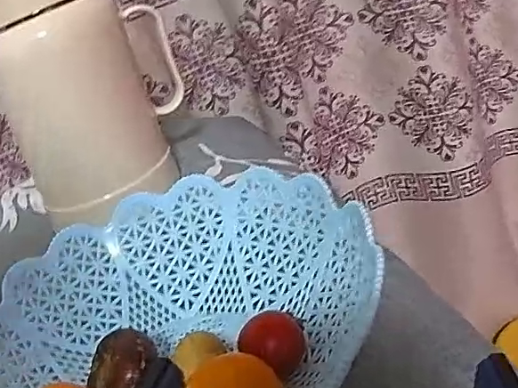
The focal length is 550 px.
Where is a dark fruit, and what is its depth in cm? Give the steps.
Location: (272, 336)
Edge pixels: (248, 321), (303, 358)
Size in the image = √((303 − 248)² + (358 − 321)²) = 66 px
Actual size ≈ 2.8 cm
Depth = focal length × actual size ÷ size in the image = 550 × 2.8 ÷ 66 = 23.3 cm
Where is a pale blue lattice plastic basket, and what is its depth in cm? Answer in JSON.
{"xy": [198, 256], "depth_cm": 30.6}
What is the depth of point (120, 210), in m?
0.309
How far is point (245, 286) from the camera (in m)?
0.289
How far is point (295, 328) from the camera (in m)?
0.232
